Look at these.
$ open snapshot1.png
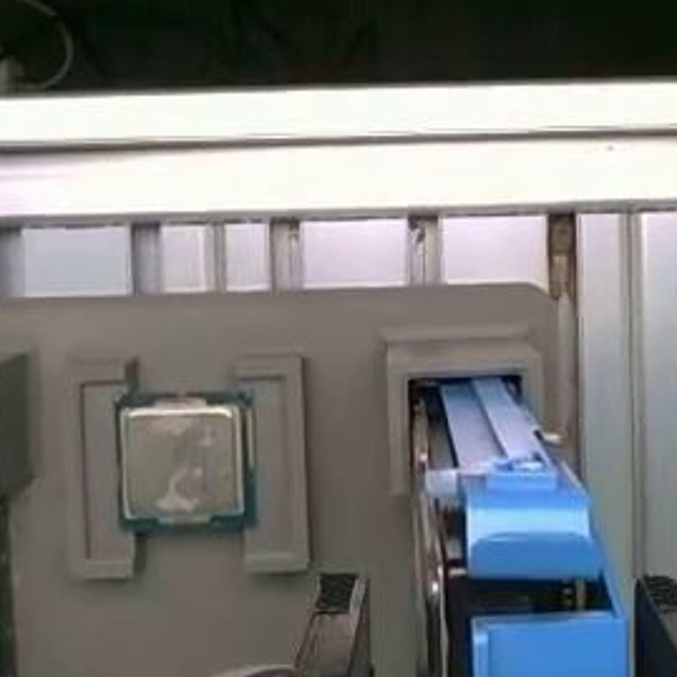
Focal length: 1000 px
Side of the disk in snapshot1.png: right.
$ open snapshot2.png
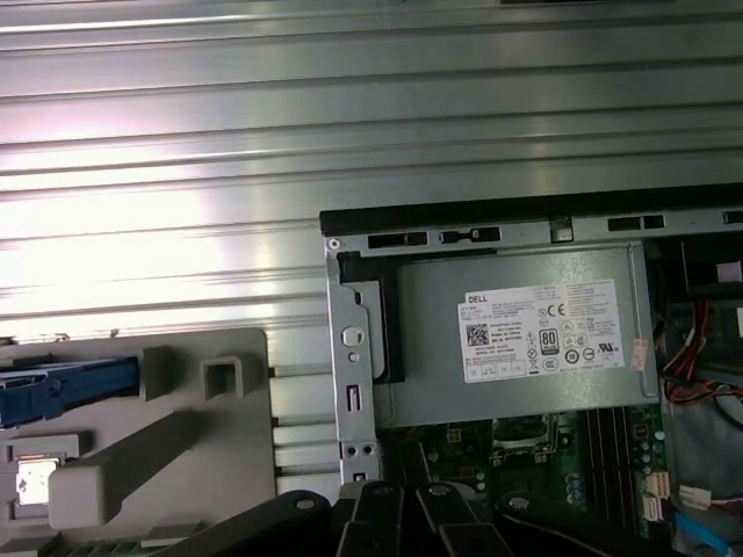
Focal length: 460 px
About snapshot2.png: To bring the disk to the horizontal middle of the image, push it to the right.
